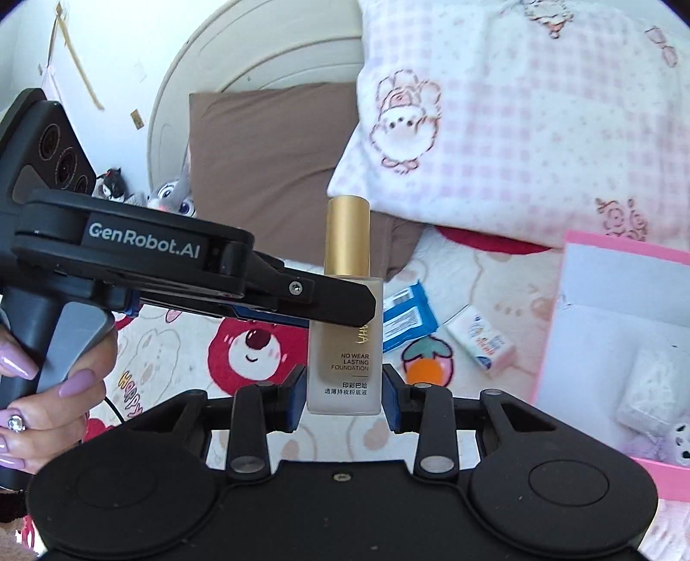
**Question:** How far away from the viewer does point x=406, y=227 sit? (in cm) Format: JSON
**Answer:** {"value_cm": 47.1}

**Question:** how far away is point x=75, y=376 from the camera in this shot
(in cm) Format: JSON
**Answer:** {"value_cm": 9.5}

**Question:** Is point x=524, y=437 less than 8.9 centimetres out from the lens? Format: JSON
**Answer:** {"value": true}

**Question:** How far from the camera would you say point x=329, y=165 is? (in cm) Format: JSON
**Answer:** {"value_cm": 49.7}

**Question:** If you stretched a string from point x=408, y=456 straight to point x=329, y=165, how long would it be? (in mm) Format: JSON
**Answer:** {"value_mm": 440}

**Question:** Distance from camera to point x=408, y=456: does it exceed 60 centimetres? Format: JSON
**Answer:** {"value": false}

